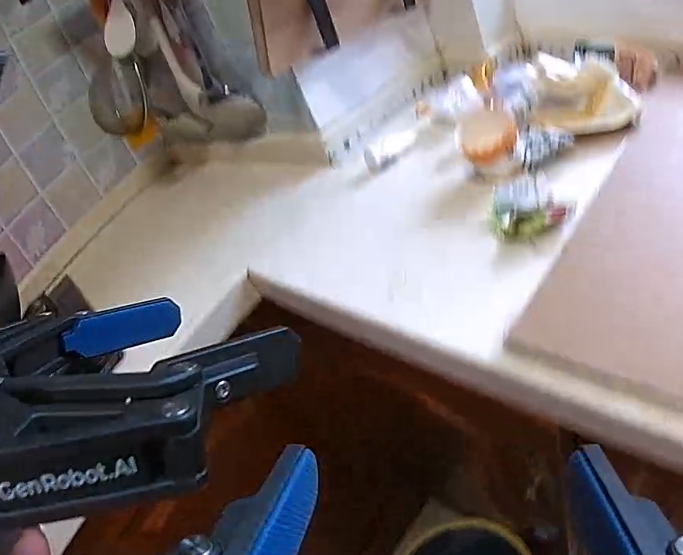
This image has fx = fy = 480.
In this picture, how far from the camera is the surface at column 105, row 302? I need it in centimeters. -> The camera is separated from the surface at column 105, row 302 by 61.8 cm.
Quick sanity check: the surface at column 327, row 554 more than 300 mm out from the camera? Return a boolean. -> True
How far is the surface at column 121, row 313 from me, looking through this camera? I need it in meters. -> The estimated depth of the surface at column 121, row 313 from the camera is 0.199 m.
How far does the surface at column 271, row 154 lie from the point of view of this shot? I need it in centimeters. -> The surface at column 271, row 154 lies at roughly 67.2 cm from the camera.
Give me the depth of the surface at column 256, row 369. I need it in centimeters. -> From where the picture was taken, the surface at column 256, row 369 is about 13.9 cm away.
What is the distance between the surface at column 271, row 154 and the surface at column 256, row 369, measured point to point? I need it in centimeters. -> As the crow flies, the surface at column 271, row 154 to the surface at column 256, row 369 is 57.6 cm.
